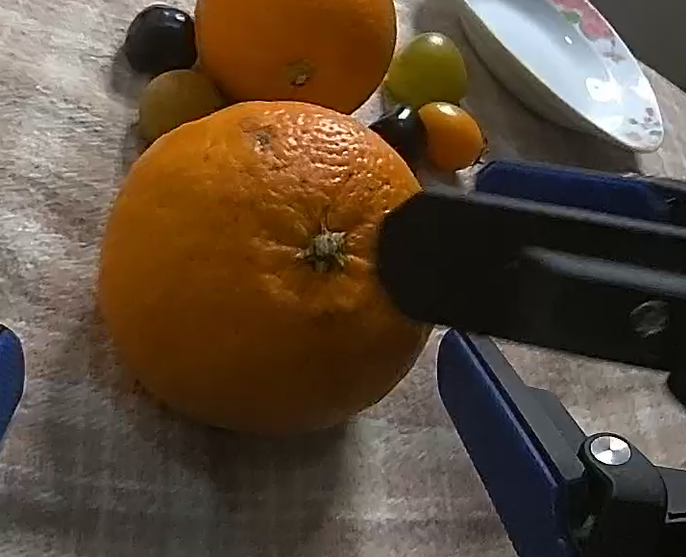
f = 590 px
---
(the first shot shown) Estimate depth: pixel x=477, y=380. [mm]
104
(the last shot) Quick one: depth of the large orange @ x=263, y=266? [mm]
106
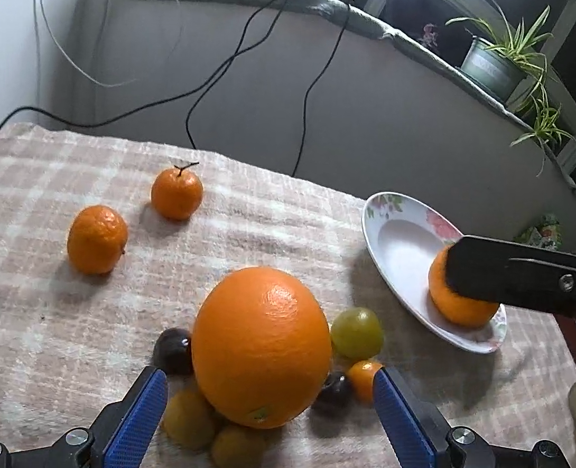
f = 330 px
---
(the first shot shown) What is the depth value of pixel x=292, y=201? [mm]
108
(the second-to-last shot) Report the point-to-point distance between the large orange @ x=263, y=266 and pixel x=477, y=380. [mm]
44
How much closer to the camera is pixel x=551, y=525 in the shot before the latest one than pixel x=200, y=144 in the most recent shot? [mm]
488
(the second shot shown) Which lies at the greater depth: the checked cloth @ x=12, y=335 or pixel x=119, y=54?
pixel x=119, y=54
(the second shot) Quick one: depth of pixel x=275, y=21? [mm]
426
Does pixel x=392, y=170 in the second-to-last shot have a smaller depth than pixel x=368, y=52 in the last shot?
Yep.
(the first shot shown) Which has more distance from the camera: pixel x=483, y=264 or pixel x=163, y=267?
pixel x=163, y=267
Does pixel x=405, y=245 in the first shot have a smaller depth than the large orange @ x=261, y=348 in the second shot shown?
Yep.
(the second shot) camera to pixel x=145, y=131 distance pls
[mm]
523
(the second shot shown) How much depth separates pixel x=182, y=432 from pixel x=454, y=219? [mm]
660
